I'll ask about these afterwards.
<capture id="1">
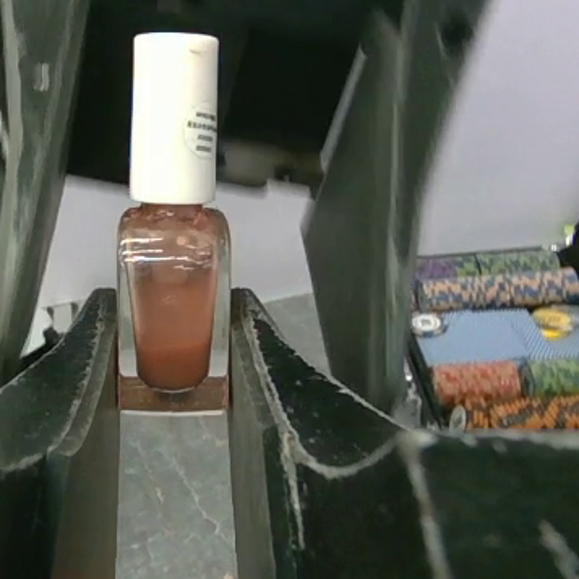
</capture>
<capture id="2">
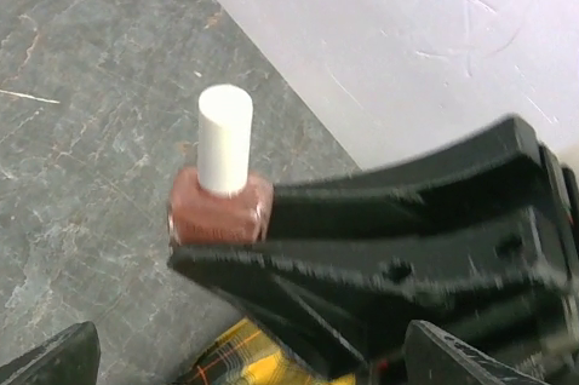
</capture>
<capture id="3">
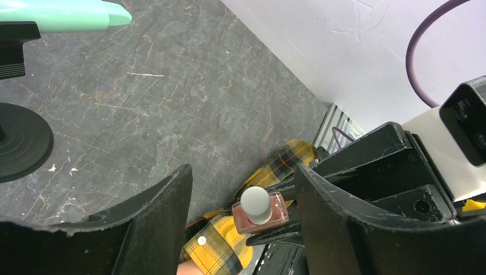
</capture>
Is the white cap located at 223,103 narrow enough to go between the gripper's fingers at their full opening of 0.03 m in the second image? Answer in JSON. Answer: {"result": true}
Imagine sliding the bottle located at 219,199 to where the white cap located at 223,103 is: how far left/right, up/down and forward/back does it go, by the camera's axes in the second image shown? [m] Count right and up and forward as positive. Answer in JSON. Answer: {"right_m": 0.003, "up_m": 0.024, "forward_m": -0.022}
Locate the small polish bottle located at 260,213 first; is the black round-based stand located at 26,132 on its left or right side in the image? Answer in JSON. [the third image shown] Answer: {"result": "left"}
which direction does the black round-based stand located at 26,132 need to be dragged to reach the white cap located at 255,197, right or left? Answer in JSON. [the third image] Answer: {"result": "right"}
